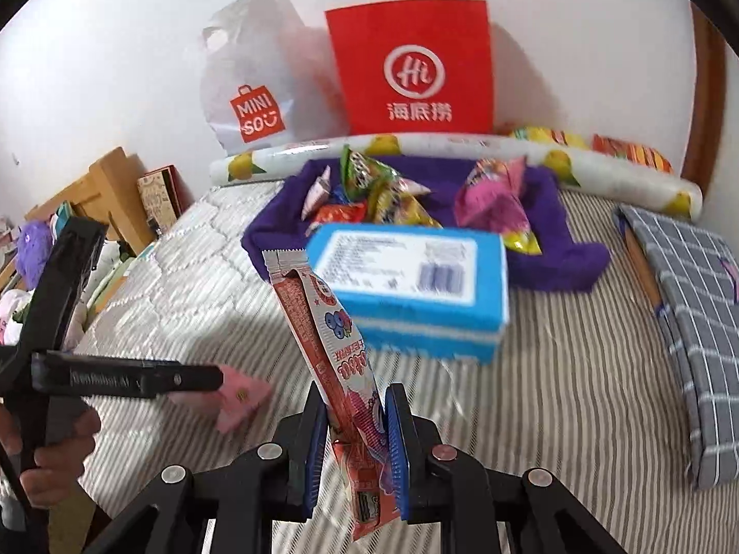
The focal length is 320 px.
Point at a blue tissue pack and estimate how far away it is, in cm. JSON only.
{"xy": [429, 292], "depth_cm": 19.9}
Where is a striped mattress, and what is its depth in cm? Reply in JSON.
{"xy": [580, 396], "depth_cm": 18.7}
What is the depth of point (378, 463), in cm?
11.2
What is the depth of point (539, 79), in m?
0.367
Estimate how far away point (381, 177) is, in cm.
34.5
